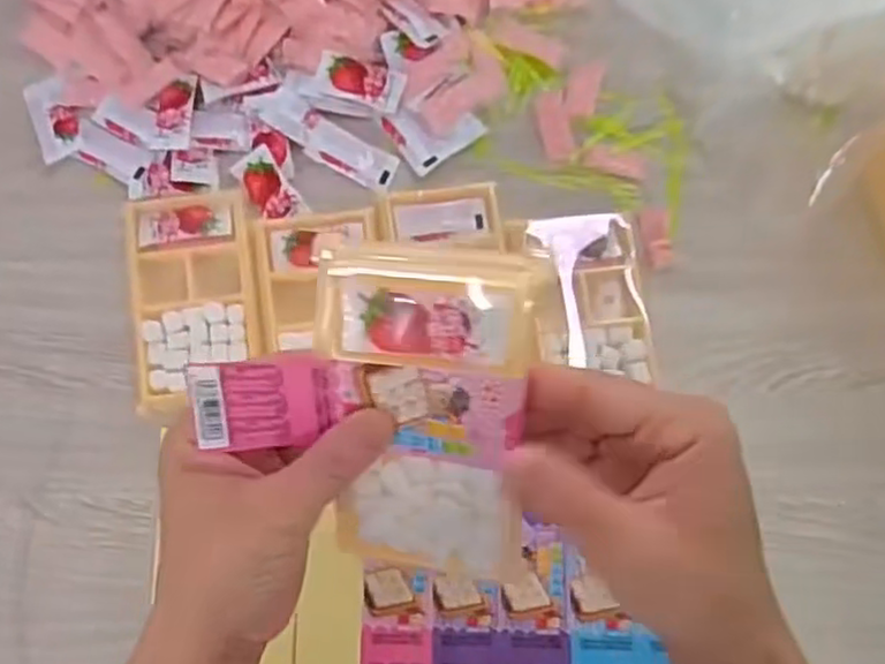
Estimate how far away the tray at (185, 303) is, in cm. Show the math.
Edges: (148, 199), (167, 417)
True size ≈ 13.4 cm
Size in the image = sqrt((167 - 148)^2 + (417 - 199)^2) = 219 px
Focal length ≈ 770 px
Distance = focal length * true size / size in the image = 770 * 13.4 / 219 = 47.1 cm
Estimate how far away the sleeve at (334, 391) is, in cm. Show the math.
Edges: (187, 397), (522, 414)
True size ≈ 12.1 cm
Size in the image = sqrt((522 - 187)^2 + (414 - 397)^2) = 335 px
Distance = focal length * true size / size in the image = 770 * 12.1 / 335 = 27.8 cm
